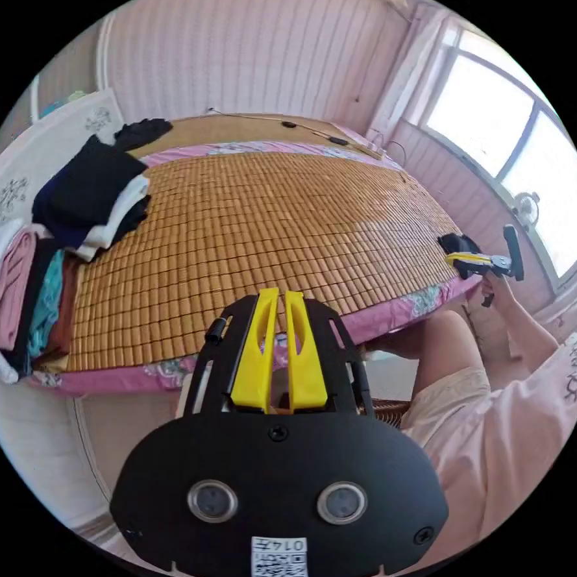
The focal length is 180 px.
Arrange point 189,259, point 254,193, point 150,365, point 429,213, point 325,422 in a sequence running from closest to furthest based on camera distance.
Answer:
point 325,422 → point 150,365 → point 189,259 → point 254,193 → point 429,213

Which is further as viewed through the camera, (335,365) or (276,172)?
(276,172)

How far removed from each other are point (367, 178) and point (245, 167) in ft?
2.229

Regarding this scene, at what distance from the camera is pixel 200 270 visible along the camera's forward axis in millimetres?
423

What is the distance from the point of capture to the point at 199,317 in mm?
370

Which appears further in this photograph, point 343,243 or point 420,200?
point 420,200

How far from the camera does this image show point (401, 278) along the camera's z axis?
54.2 centimetres

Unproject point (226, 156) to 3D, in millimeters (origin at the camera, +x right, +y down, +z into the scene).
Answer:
(-300, -646, 726)

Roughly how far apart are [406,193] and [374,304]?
946 millimetres

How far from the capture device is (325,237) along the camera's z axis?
55.6 centimetres

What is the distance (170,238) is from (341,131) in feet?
6.503

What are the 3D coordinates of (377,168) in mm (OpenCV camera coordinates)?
(629, -846, 1038)

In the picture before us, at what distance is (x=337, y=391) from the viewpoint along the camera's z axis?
63 millimetres

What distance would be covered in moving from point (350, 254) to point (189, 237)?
48.2cm

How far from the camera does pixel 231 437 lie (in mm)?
44

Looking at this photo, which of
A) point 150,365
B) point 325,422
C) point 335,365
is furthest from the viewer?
point 150,365

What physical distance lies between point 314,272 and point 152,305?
1.356ft

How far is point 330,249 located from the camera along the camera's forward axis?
533mm

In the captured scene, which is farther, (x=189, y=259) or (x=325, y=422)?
(x=189, y=259)

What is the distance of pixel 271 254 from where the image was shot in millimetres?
483

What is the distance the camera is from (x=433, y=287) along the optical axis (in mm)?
569

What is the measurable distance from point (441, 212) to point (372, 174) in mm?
606

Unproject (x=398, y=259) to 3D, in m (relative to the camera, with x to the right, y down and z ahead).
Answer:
(0.392, -0.102, 0.581)
